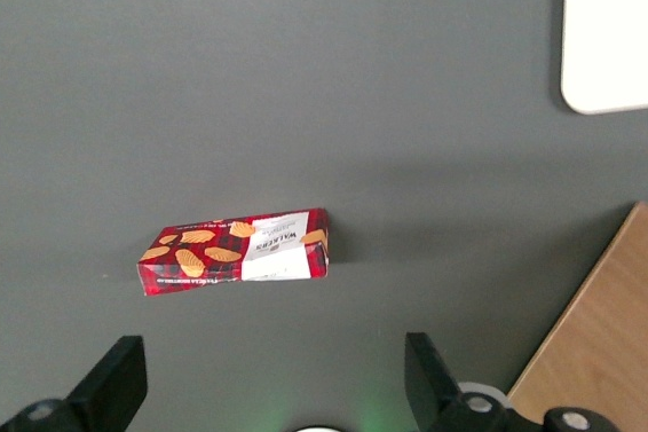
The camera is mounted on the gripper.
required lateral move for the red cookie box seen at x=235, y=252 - Left.
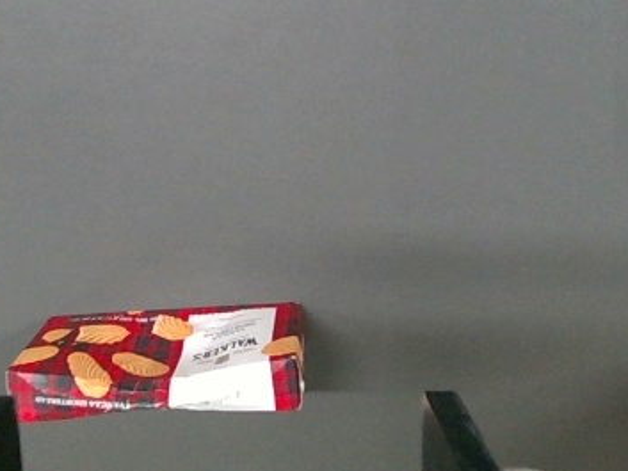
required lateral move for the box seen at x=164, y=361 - Left.
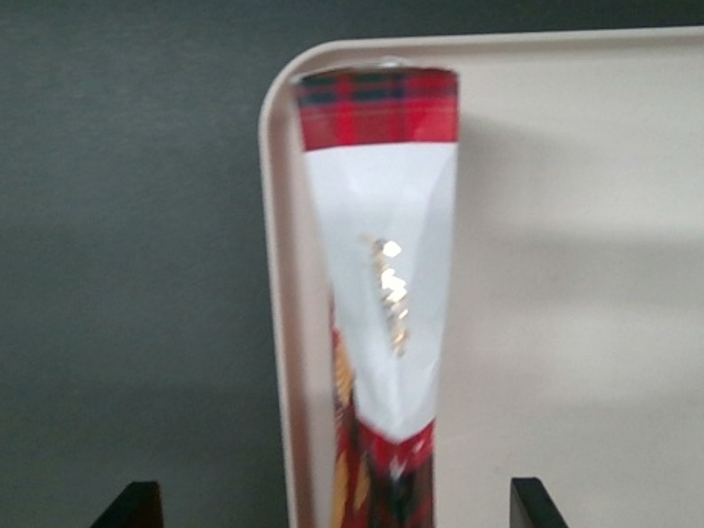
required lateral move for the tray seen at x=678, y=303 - Right.
